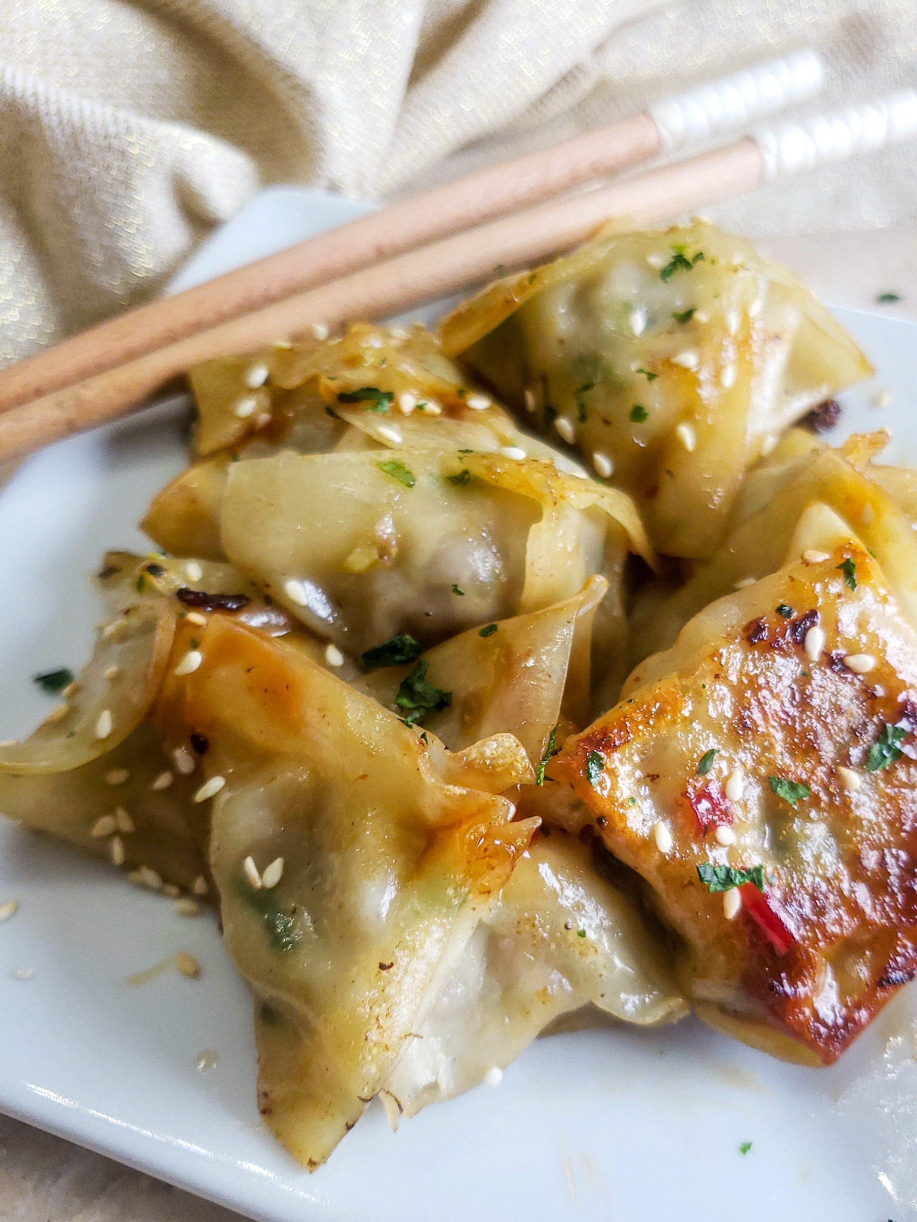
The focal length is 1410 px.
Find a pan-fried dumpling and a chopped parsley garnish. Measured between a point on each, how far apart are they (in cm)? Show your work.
Pan-fried dumpling: pixel (339, 866), depth ≈ 15.0 cm
Chopped parsley garnish: pixel (729, 876), depth ≈ 14.7 cm
Offset in the image plane ≈ 4.1 cm
Depth offset = 15.0 − 14.7 = 0.3 cm
Total distance = √(offset in the image plane² + depth offset²) = √(4.1² + 0.3²) = 4.1 cm
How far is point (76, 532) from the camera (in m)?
0.180
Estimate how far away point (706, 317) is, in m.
0.181
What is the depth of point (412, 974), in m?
0.142
